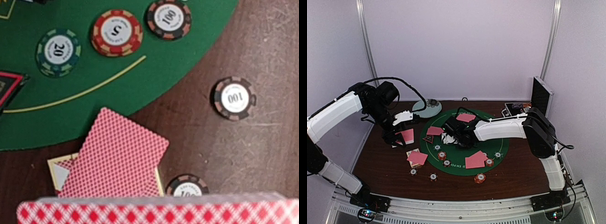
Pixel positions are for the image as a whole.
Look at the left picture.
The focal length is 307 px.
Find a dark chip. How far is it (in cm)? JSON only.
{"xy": [232, 98], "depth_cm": 27.0}
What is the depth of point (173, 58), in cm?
27.1
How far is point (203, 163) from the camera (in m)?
0.278
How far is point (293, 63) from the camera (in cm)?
27.8
